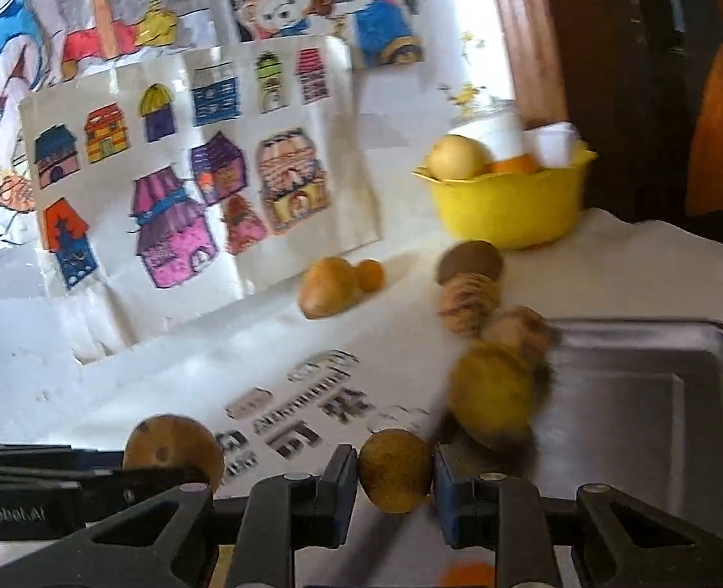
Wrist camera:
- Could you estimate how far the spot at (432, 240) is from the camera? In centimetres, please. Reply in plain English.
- The spot at (432, 240) appears at a camera distance of 58.7 cm.
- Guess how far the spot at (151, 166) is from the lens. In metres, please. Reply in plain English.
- Along the camera's viewing axis, the spot at (151, 166) is 0.403 m out.
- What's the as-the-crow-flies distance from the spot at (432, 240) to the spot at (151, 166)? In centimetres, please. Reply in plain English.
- A string stretched from the spot at (432, 240) to the spot at (151, 166) would measure 34.1 cm.
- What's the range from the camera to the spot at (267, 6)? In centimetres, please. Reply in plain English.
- In this image, the depth of the spot at (267, 6) is roughly 43.5 cm.
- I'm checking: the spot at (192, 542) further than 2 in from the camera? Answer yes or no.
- Yes
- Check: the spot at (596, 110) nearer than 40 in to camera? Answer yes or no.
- Yes
